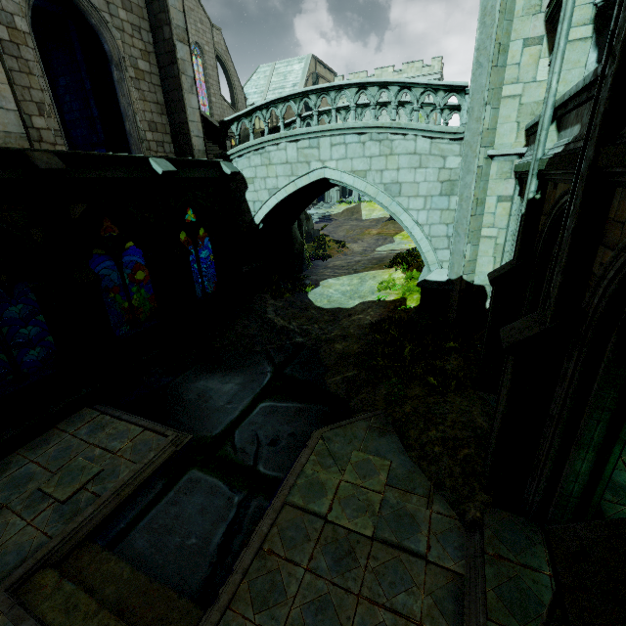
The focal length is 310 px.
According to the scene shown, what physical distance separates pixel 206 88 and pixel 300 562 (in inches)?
1682

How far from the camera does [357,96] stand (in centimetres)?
1012

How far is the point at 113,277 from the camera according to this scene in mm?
25406

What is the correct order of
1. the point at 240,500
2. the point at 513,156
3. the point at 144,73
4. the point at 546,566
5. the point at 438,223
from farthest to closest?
1. the point at 144,73
2. the point at 438,223
3. the point at 513,156
4. the point at 240,500
5. the point at 546,566

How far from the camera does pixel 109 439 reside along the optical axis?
7199 millimetres

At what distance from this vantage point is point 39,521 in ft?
18.0

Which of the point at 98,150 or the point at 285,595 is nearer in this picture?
the point at 285,595

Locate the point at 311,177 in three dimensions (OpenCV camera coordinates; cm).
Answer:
(-5, -496, 1146)

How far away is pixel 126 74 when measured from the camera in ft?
36.7

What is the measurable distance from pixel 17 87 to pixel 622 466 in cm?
1661

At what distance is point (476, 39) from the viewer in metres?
8.05

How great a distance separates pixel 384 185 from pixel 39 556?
1196 centimetres

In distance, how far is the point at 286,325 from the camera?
12.4 meters

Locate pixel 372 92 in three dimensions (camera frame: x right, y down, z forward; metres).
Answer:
(1.88, -6.99, 9.92)

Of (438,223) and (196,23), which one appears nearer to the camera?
(438,223)

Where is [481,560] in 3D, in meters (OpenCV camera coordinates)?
(2.39, 3.51, 4.43)

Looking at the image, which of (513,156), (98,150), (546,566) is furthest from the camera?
(98,150)

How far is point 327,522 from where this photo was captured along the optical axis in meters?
5.23

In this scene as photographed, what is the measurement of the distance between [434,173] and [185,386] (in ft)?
33.4

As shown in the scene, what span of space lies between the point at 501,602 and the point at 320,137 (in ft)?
39.8

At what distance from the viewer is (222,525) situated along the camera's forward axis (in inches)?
218

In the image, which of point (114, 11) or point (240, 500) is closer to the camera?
point (240, 500)

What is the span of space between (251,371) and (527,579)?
25.8 ft
